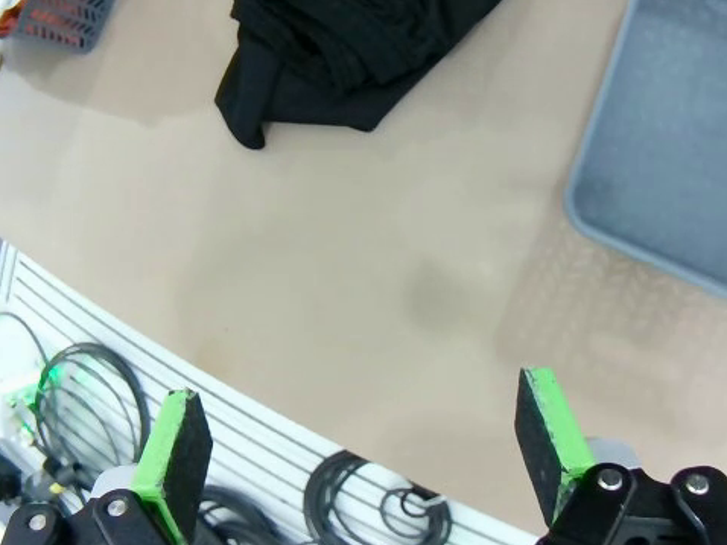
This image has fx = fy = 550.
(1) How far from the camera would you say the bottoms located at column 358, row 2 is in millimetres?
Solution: That's 414mm.
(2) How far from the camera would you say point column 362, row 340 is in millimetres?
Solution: That's 481mm.
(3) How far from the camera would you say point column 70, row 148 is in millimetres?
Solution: That's 573mm.
